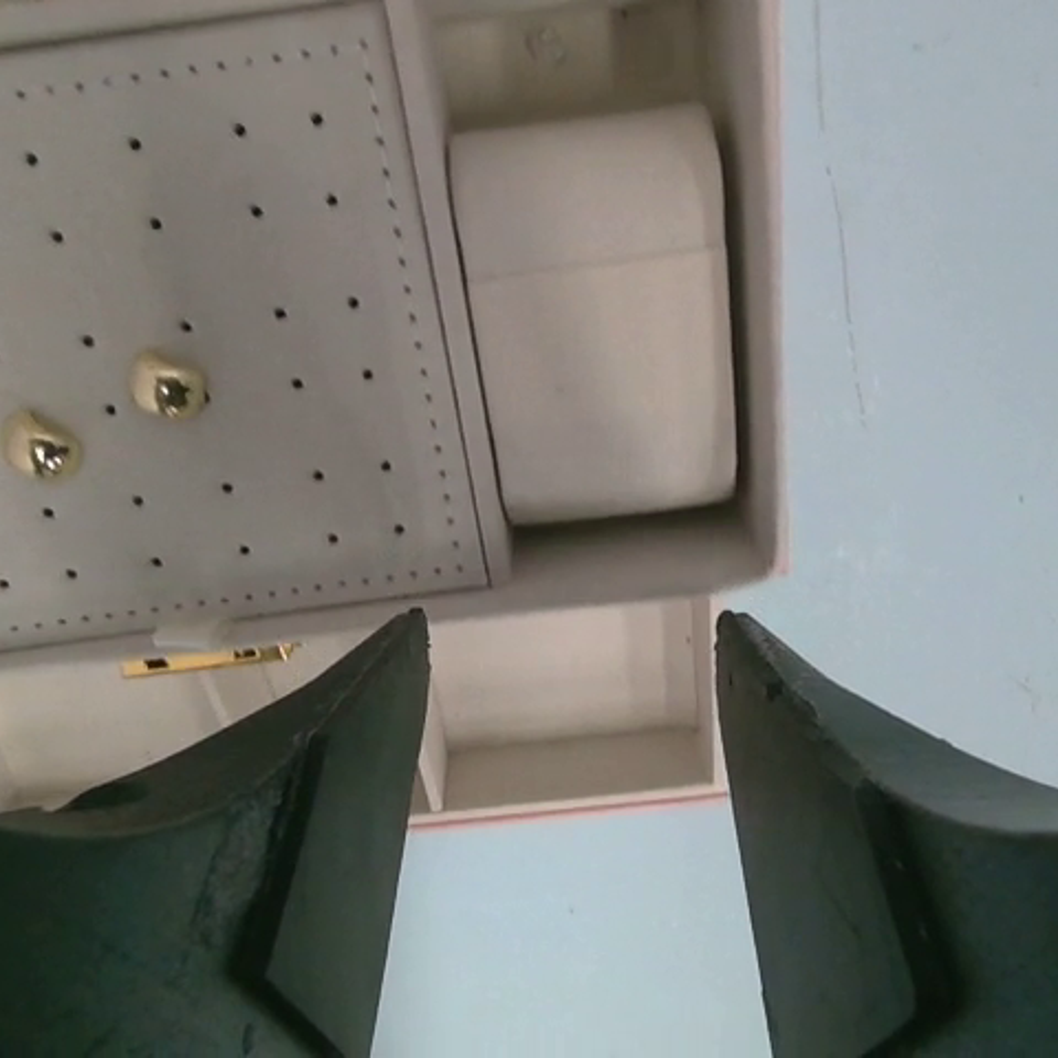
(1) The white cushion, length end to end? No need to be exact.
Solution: about 3 in
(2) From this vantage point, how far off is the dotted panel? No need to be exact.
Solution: about 5 in
